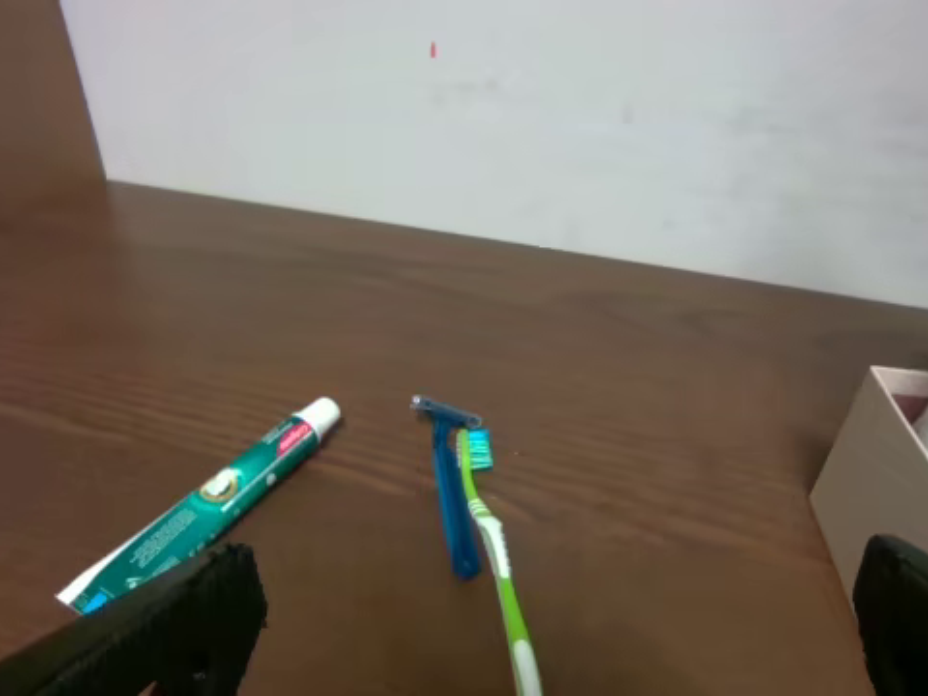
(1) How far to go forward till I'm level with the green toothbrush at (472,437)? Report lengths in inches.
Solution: 9.0 inches
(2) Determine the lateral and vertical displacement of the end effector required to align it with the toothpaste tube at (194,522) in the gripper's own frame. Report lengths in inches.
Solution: left 6.2 inches / down 4.8 inches
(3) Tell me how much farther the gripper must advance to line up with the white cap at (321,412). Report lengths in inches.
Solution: 8.8 inches
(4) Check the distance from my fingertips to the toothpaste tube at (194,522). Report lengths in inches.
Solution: 9.8 inches
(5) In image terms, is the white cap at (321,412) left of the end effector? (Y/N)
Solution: Y
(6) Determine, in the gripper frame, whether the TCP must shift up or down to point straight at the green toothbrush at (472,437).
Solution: down
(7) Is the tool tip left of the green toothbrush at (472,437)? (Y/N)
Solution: N
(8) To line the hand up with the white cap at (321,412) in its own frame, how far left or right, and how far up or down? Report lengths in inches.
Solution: left 4.8 inches / down 4.4 inches
